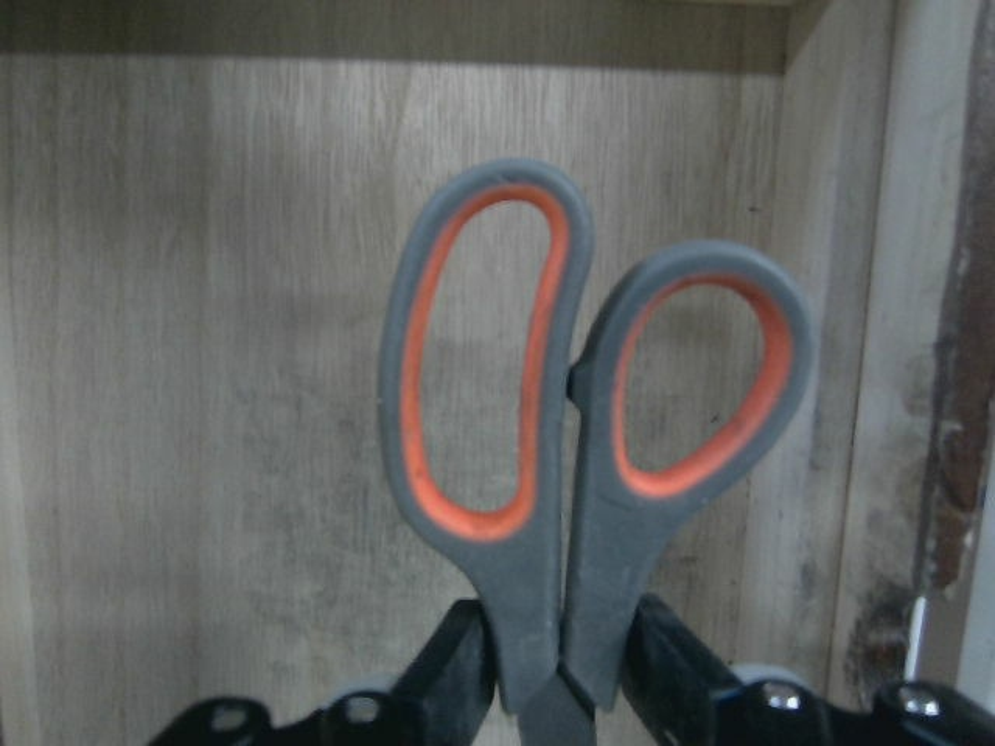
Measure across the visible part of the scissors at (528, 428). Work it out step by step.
Actual span: about 6.9 cm
Opposite edges: (382, 339), (684, 523)
Span in pixels = sqrt((684 - 382)^2 + (523 - 339)^2) = 354 px
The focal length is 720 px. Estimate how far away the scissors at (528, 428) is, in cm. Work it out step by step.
Distance = focal length * actual span / span in pixels = 720 * 6.9 / 354 = 14.0 cm
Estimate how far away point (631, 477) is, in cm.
13.9
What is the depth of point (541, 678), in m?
0.14
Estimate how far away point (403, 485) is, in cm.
13.9
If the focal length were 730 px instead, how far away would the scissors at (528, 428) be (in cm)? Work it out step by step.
Distance = focal length * actual span / span in pixels = 730 * 6.9 / 354 = 14.2 cm
